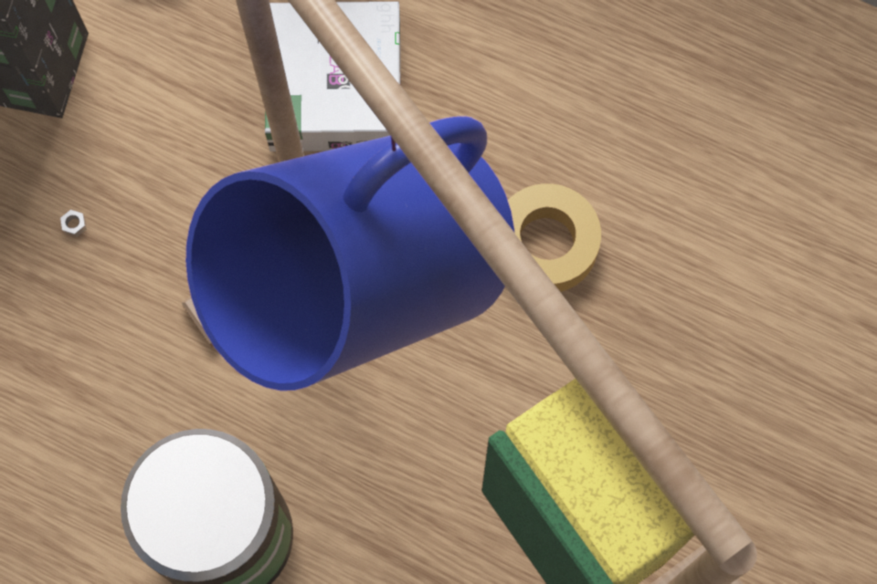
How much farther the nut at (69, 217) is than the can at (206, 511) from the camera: 158 millimetres.
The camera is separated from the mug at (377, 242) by 561 millimetres.
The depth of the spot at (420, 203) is 585 millimetres.
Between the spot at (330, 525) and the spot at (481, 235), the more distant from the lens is the spot at (330, 525).
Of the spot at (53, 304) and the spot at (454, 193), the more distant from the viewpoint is the spot at (53, 304).
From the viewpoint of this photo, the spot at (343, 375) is 879 millimetres away.
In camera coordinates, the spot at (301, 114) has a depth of 895 millimetres.
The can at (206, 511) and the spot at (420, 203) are 237 millimetres apart.
